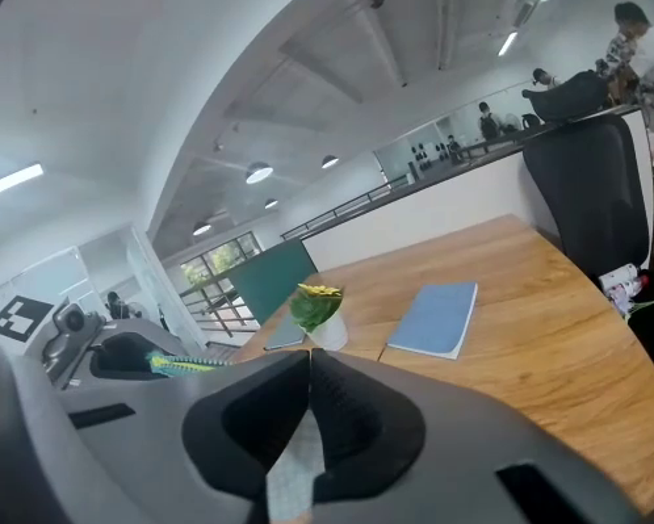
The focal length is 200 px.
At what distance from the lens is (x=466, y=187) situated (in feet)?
2.066

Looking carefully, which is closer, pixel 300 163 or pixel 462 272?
pixel 462 272

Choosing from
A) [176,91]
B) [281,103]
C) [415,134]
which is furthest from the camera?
[415,134]

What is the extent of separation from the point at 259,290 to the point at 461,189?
49.74 inches

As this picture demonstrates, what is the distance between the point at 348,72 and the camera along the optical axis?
301.8 centimetres

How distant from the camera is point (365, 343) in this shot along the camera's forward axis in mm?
446

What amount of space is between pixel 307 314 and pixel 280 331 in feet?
0.972

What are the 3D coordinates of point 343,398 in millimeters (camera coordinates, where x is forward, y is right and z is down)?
(80, 8, 61)

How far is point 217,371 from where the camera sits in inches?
2.93

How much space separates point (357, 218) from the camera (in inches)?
34.64

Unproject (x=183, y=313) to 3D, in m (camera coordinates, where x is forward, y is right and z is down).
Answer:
(2.599, -2.206, 0.820)

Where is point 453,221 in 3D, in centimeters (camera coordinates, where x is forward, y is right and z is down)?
(70.6, 49.9, -15.5)

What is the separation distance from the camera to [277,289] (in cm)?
125.3

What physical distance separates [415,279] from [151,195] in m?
2.888

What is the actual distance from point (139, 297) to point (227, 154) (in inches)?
126.41

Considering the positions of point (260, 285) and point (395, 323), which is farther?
point (260, 285)

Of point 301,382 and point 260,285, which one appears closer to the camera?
point 301,382

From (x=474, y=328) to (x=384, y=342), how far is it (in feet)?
0.614

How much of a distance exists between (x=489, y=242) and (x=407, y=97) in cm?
553.5

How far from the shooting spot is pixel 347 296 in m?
0.704

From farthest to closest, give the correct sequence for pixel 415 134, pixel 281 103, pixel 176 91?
pixel 415 134
pixel 281 103
pixel 176 91

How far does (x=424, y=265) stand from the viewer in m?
0.621

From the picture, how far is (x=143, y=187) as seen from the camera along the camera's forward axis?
1910 millimetres
